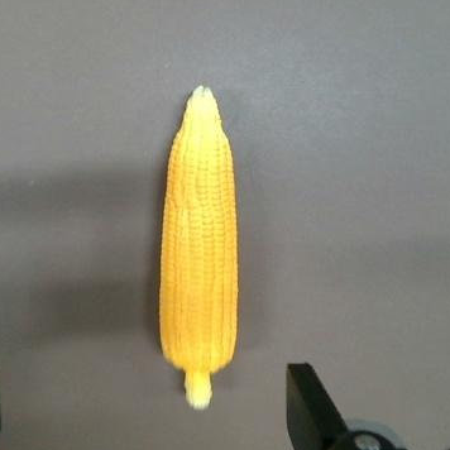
Input: In gripper-forward terms, how far away is the corn from the tips?
A: 5.1 inches
B: 2.2 inches
C: 3.3 inches
D: 7.6 inches
Output: A: 5.1 inches
Input: Is the corn within 0.8 inches of the gripper's line of approach?
A: No
B: Yes
Output: A: No
